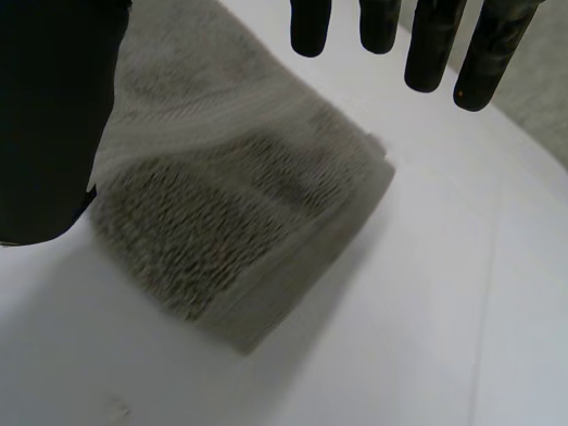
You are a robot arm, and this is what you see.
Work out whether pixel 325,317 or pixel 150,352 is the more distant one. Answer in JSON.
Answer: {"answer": "pixel 325,317"}
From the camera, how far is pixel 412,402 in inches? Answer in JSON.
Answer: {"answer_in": 7.1}
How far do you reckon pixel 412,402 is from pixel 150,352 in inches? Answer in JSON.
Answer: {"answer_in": 4.4}
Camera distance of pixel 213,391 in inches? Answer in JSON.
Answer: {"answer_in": 5.5}
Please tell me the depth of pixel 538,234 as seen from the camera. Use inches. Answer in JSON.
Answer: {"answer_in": 14.6}
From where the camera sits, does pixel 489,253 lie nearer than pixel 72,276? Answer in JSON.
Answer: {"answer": false}
